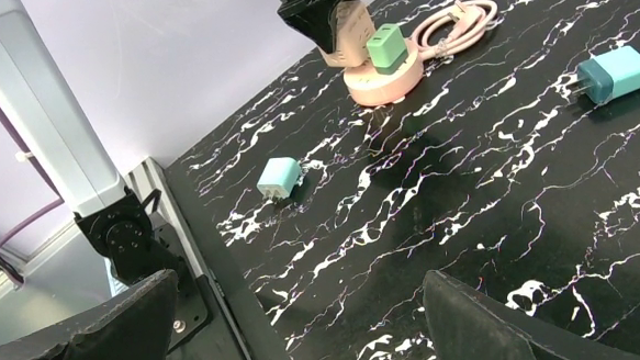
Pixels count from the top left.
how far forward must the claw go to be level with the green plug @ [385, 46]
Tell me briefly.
Along the tool axis, the green plug @ [385, 46] sits beyond the tool tip by 15.7 inches.
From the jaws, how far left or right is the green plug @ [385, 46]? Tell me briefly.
Laterally, the green plug @ [385, 46] lies away from the gripper tips by 3.9 inches right.
